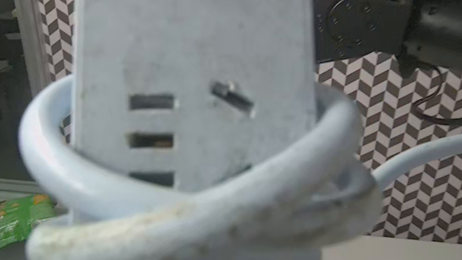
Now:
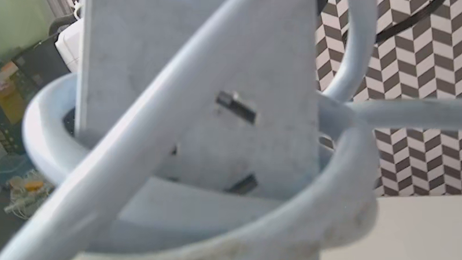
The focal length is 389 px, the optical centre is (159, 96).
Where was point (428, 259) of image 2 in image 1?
out of view
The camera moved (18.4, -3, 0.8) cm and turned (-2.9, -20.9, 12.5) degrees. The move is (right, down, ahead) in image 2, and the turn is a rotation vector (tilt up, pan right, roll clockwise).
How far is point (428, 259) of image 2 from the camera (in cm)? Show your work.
In image 1: out of view, so can't triangulate
Estimated depth: about 54.3 cm
